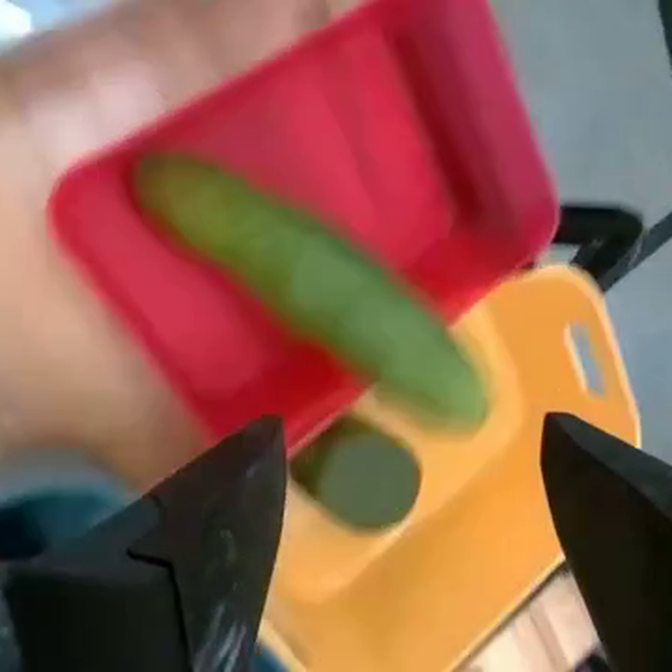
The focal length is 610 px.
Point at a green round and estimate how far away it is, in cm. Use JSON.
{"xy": [364, 473], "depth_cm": 28.1}
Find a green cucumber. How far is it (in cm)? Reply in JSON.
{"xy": [312, 280], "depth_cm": 21.0}
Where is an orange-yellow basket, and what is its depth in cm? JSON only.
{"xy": [503, 488], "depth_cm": 32.4}
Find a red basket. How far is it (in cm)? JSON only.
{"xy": [348, 165], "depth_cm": 29.0}
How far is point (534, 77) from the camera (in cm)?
137.3
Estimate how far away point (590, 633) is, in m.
0.470
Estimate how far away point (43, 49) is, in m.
0.224
